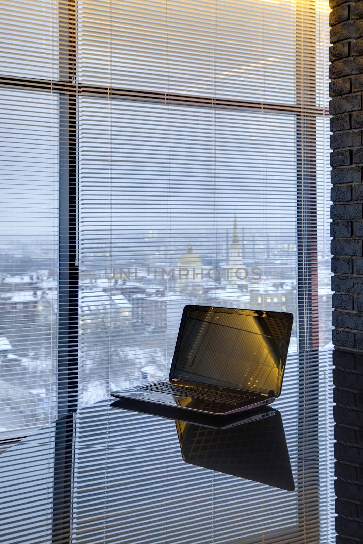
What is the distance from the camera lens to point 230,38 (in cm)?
287

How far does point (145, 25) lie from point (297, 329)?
194cm

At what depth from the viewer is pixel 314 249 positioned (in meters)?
3.13

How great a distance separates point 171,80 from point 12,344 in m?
1.61

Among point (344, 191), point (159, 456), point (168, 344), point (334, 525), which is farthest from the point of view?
point (168, 344)

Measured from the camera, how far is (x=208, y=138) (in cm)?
285

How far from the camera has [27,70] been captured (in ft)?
7.97

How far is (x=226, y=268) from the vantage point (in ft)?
9.52

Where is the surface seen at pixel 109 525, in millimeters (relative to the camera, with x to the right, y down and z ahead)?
(-106, 372, 739)

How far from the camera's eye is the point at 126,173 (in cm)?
265

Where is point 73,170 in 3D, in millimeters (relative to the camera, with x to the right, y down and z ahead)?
(-546, -516, 2551)

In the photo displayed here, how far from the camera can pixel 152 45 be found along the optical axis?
8.80 ft

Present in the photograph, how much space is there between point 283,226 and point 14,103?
166 cm

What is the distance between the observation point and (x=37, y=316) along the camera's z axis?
97.6 inches

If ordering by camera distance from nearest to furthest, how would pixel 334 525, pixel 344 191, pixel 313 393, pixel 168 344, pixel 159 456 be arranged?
pixel 334 525
pixel 159 456
pixel 313 393
pixel 344 191
pixel 168 344

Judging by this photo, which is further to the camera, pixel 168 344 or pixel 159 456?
pixel 168 344

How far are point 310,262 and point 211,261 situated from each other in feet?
2.21

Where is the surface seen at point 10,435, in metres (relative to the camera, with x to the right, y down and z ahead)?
(-0.81, 0.78, 2.40)

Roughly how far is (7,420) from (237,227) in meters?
1.60

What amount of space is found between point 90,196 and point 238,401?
1.62 meters

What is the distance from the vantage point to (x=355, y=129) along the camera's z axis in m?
2.18

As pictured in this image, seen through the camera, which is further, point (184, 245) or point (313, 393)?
point (184, 245)

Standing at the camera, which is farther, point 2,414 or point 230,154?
point 230,154
